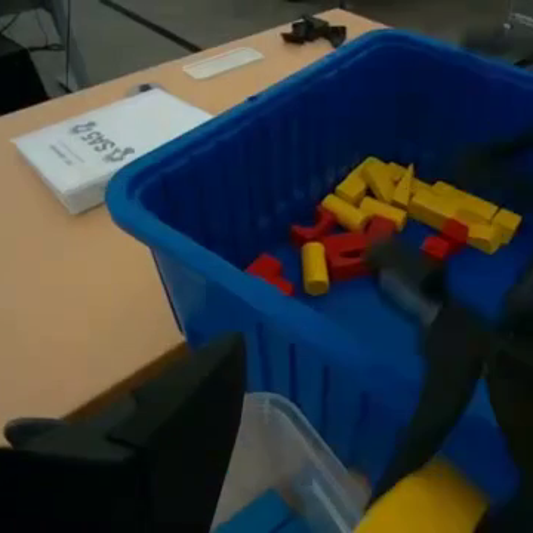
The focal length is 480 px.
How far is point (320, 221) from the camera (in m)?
0.625
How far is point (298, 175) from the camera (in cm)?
56.5
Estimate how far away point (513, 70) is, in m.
0.525
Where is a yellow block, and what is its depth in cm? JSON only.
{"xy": [313, 250], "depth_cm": 57.5}
